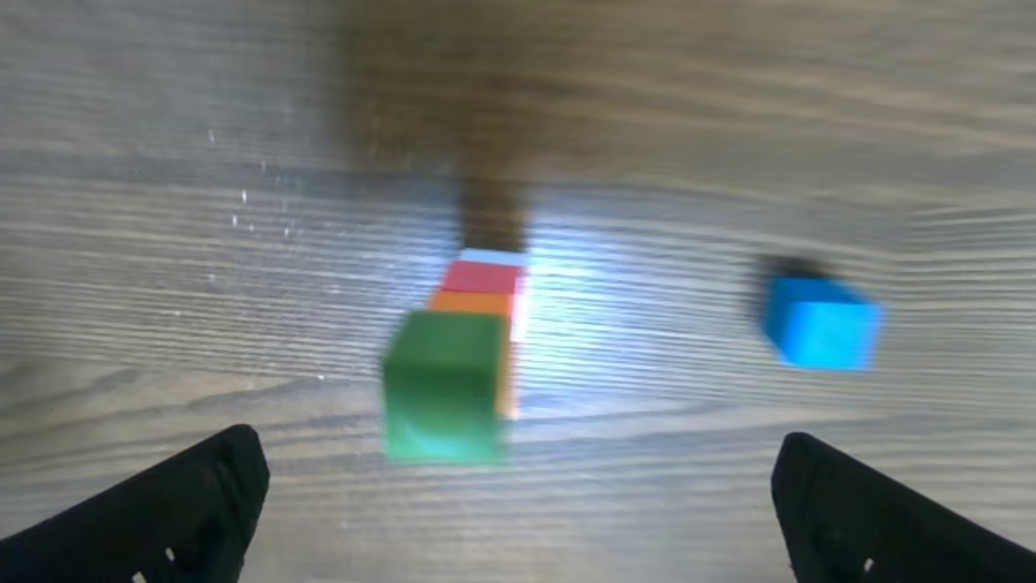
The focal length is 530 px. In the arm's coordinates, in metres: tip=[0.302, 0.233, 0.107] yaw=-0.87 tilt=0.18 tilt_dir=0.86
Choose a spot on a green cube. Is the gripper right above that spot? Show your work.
Green cube: pixel (445, 386)
Where the gripper would land: (529, 282)
Error right in the image ≈ -0.015 m
Error up in the image ≈ 0.006 m (as if seen from straight overhead; perspective puts the point's pixel below the landing spot)
Image right, in the arm's axes = (cos(yaw), sin(yaw)) = (cos(-0.87), sin(-0.87)) = (0.645, -0.764)
Image up, in the arm's axes = (-sin(yaw), cos(yaw)) = (0.764, 0.645)
Move = error right × image right + error up × image up = -0.015 × (0.645, -0.764) + 0.006 × (0.764, 0.645) = (-0.005, 0.015) m
New position = tip + move = (0.302, 0.233) + (-0.005, 0.015) = (0.297, 0.248) m
Length of the move = √((-0.005)² + 0.015²) = 0.016 m
Lined up (within 0.02 m)? 0.016 < 0.02, so yes
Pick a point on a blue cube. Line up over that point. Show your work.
Blue cube: pixel (823, 324)
Where the gripper would land: (529, 282)
Error right in the image ≈ 0.105 m
Error up in the image ≈ -0.005 m
Image right, in the arm's axes = (cos(yaw), sin(yaw)) = (cos(-0.87), sin(-0.87)) = (0.645, -0.764)
Image up, in the arm's axes = (-sin(yaw), cos(yaw)) = (0.764, 0.645)
Move = error right × image right + error up × image up = 0.105 × (0.645, -0.764) + (-0.005) × (0.764, 0.645) = (0.064, -0.083) m
New position = tip + move = (0.302, 0.233) + (0.064, -0.083) = (0.366, 0.150) m
Length of the move = √(0.064² + (-0.083)²) = 0.105 m
Lined up to begin with (within 0.02 m)? 0.105 ≥ 0.02, so no
